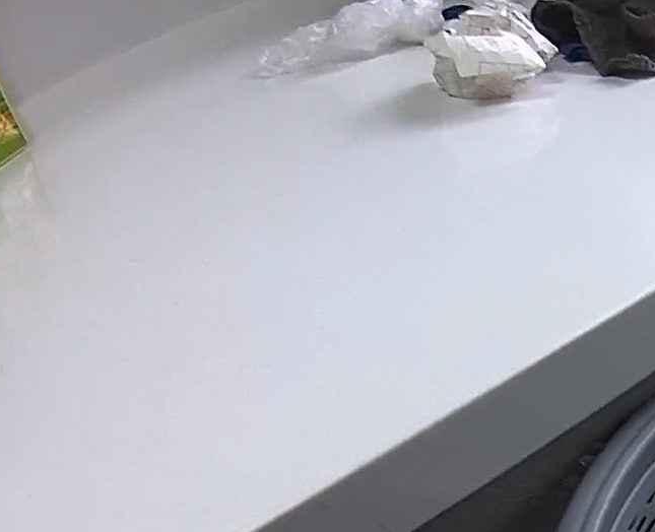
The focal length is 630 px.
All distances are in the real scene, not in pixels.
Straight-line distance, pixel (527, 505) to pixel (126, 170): 30.8 centimetres.
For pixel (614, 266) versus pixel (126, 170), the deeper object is pixel (126, 170).
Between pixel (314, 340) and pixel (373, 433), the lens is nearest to pixel (373, 433).
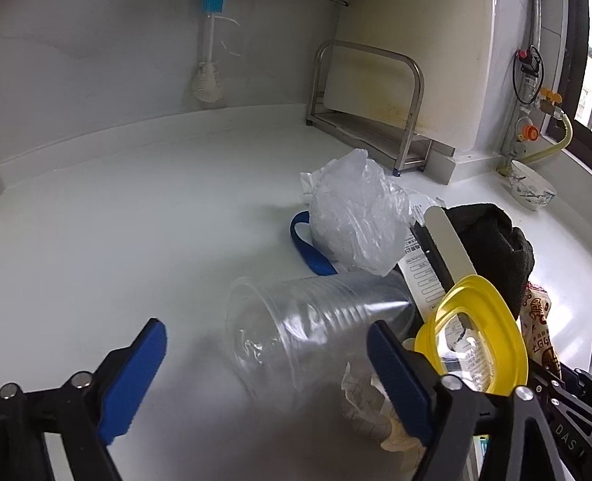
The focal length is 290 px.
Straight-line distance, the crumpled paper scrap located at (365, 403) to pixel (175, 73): 43.4 centimetres.
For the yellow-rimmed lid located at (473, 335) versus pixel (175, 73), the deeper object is pixel (175, 73).
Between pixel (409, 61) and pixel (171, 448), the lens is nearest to pixel (171, 448).
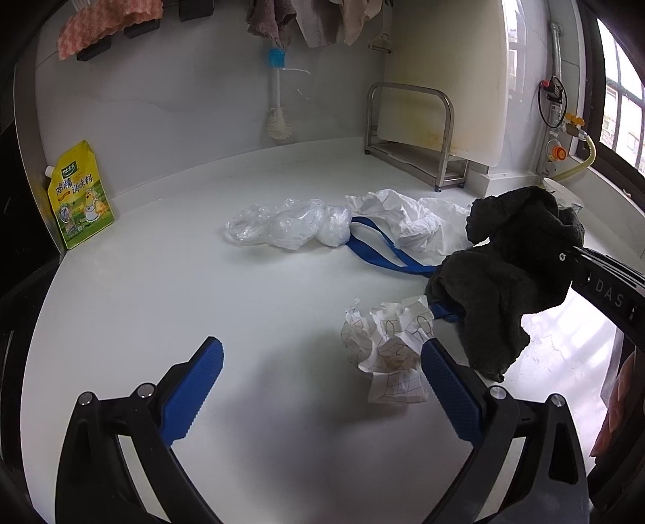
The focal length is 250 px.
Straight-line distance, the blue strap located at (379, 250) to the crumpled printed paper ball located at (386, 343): 14.0 centimetres.
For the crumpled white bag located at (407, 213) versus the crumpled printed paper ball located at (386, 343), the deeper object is the crumpled white bag.
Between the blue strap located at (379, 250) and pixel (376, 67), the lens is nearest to the blue strap located at (379, 250).
